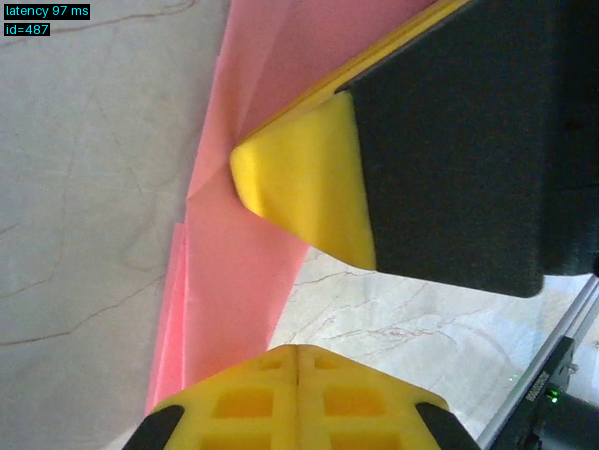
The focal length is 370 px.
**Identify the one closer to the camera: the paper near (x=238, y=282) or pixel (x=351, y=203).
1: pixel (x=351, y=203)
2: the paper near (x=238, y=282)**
1

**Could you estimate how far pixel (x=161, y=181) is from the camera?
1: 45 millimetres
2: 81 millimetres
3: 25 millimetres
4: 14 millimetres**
2

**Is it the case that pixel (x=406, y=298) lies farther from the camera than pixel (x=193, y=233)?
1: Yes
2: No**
1

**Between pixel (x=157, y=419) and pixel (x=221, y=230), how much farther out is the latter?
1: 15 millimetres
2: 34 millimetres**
2

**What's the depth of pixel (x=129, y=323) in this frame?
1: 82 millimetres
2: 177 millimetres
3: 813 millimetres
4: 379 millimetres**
1

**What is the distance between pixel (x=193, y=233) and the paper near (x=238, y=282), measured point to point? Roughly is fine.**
20 millimetres

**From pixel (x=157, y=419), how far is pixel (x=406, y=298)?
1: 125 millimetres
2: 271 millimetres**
1

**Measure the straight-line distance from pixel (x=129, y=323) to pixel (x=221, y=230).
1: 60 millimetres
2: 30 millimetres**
2

